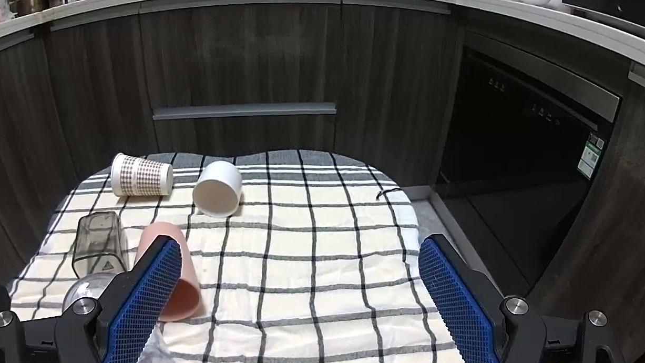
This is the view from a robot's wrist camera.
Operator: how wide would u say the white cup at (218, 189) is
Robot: The width across the white cup at (218, 189) works out to 2.7 inches.
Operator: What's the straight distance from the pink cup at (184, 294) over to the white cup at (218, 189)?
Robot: Going straight from the pink cup at (184, 294) to the white cup at (218, 189) covers 6.5 inches.
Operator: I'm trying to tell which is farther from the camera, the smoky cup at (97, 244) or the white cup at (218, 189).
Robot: For the smoky cup at (97, 244) versus the white cup at (218, 189), the deeper object is the white cup.
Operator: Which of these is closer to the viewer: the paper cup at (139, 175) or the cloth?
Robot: Of the two, the paper cup at (139, 175) and the cloth, the one nearest the camera is the cloth.
